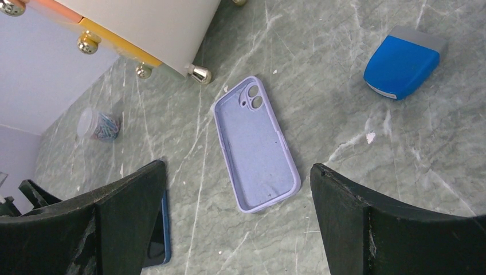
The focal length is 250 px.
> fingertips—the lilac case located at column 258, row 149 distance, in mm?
134
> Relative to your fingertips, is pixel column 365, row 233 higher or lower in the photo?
lower
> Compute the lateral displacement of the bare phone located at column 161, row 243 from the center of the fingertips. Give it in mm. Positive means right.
-109
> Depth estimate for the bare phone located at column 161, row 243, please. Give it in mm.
332
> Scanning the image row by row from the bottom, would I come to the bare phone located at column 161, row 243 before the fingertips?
yes
